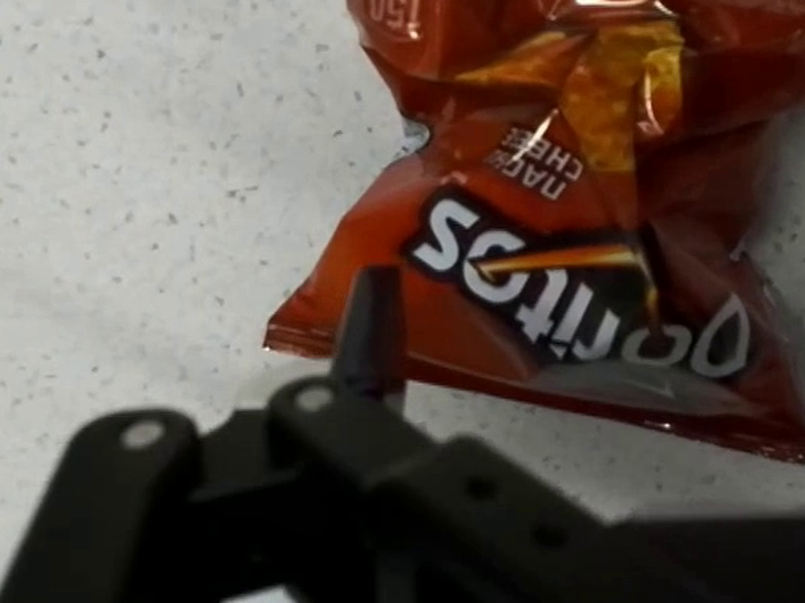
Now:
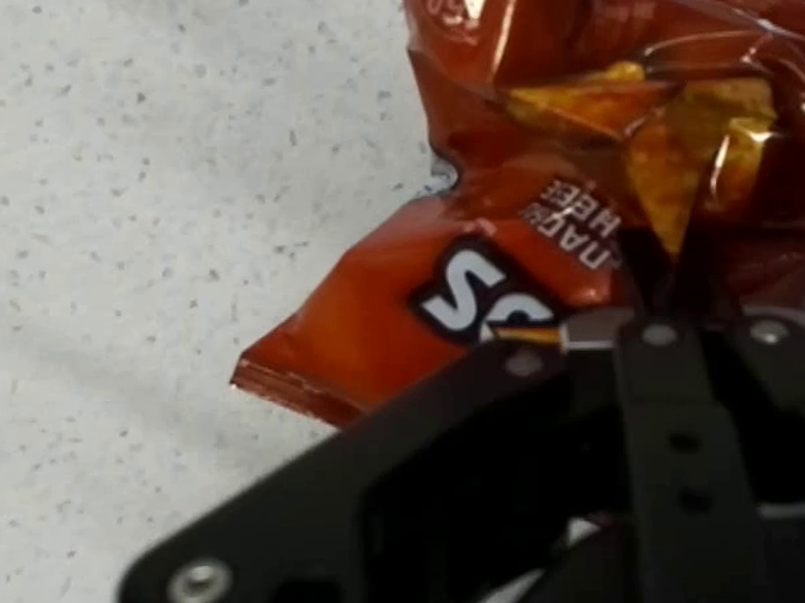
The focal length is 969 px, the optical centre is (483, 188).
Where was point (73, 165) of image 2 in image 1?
[41, 118]
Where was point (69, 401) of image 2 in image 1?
[45, 339]
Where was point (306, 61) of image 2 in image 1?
[249, 17]
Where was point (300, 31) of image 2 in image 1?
out of view
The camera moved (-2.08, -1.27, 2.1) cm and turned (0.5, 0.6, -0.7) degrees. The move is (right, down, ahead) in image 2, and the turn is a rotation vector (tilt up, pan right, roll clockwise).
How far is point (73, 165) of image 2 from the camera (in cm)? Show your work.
Same point in image 1: (41, 118)
Lens distortion: small
Without the rotation = (41, 118) rotated by (-0.5, -0.6, 0.7) degrees = (30, 121)
Shift in y = 121 - 165 = -44 px
Pixels from centre = 121 - 188 = -67 px
Depth = (focal length * move down - pixels from centre * move ahead) / shift = (969 * (-1.27) - (-67) * 2.1) / (-44) = (-1230.63 - (-140.7)) / (-44) = -1089.93 / (-44) = 24.8 cm
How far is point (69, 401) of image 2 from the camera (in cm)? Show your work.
Same point in image 1: (45, 339)
Lens distortion: small
Without the rotation = (45, 339) rotated by (-0.5, -0.6, 0.7) degrees = (30, 343)
Shift in y = 343 - 401 = -58 px
Pixels from centre = 343 - 188 = 155 px
Depth = (focal length * move down - pixels from centre * move ahead) / shift = (969 * (-1.27) - 155 * 2.1) / (-58) = (-1230.63 - 325.5) / (-58) = -1556.13 / (-58) = 26.8 cm
